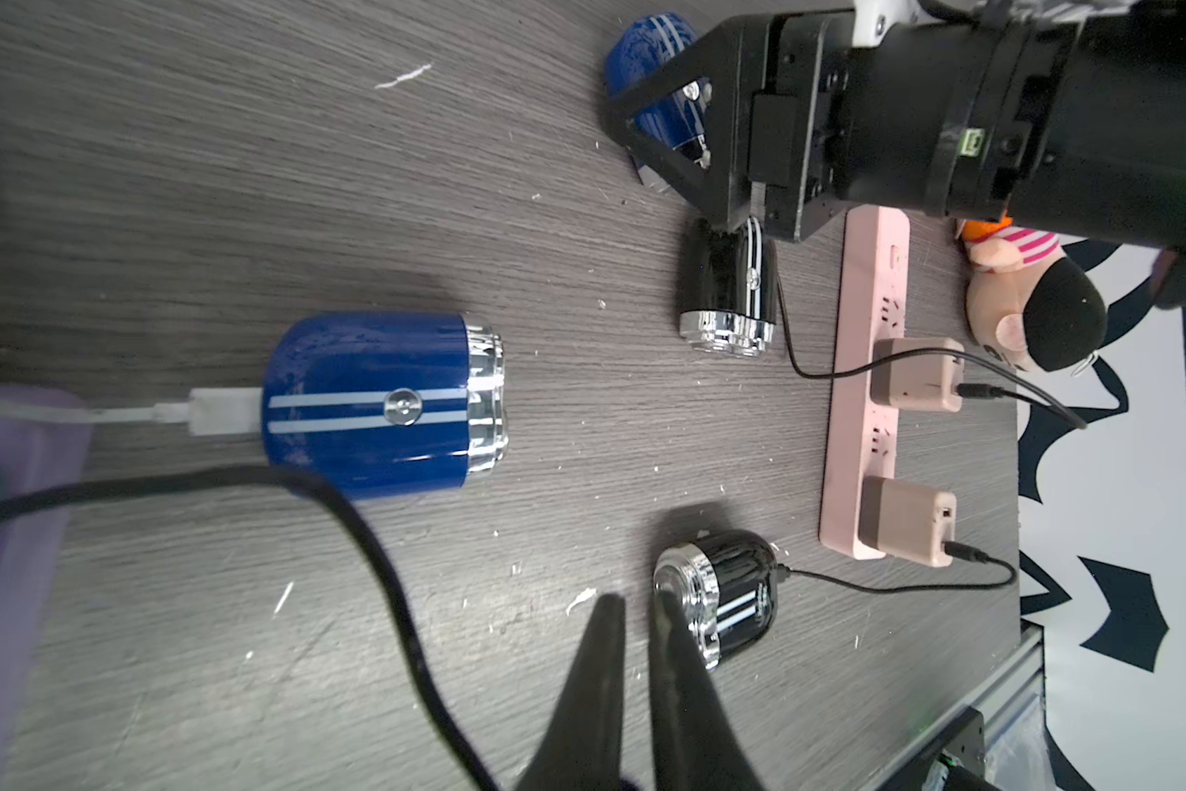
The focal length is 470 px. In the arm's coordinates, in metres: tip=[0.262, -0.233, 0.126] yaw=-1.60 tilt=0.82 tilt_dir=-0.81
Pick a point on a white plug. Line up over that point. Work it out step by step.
White plug: pixel (221, 412)
Spot straight below the gripper: (460, 511)
Error right in the picture: about -0.071 m
Error up in the picture: about 0.039 m
Picture right, in the arm's axes = (cos(yaw), sin(yaw)) = (cos(-1.60), sin(-1.60)) = (-0.029, -1.000)
Picture up, in the arm's axes = (-sin(yaw), cos(yaw)) = (1.000, -0.029)
Move = error right * picture right + error up * picture up = -0.071 * (-0.029, -1.000) + 0.039 * (1.000, -0.029) = (0.041, 0.070) m
New position = tip + move = (0.262, -0.233) + (0.041, 0.070) = (0.303, -0.163) m
Distance to move = sqrt(0.041^2 + 0.070^2) = 0.081 m
Lined up already (within 0.02 m)? 0.081 >= 0.02, so no
